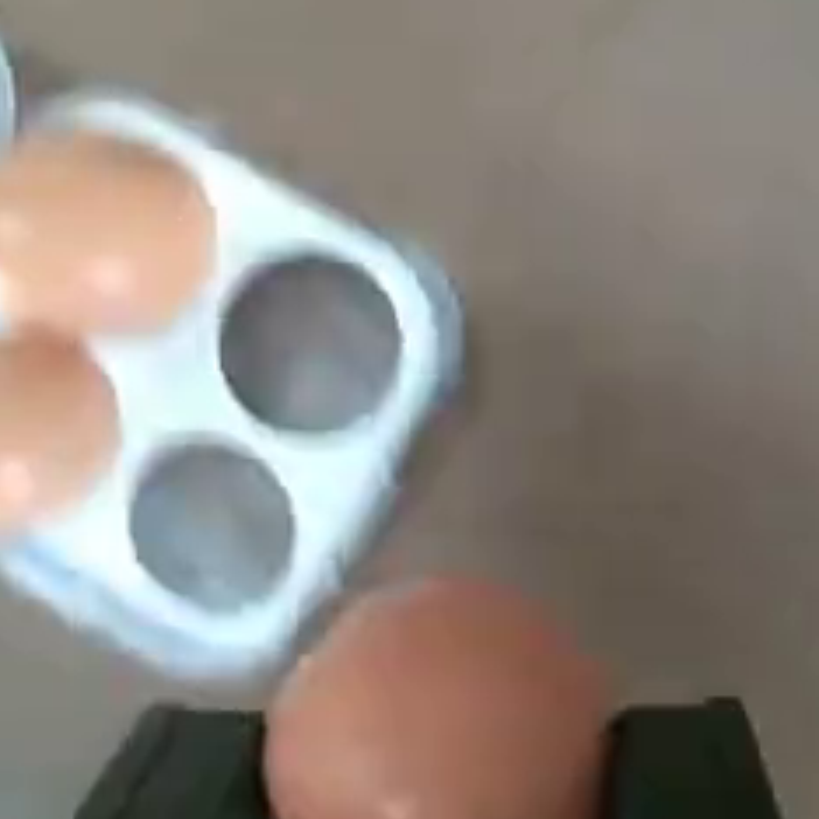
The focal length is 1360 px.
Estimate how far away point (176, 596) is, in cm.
29.9
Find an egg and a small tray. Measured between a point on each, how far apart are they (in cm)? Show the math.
Egg: pixel (439, 764), depth ≈ 12.3 cm
Small tray: pixel (365, 397), depth ≈ 30.9 cm
Offset in the image plane ≈ 3.8 cm
Depth offset = 30.9 - 12.3 = 18.6 cm
Total distance = √(offset in the image plane² + depth offset²) = √(3.8² + 18.6²) = 19.0 cm
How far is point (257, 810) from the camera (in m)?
0.126
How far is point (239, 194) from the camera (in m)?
0.280
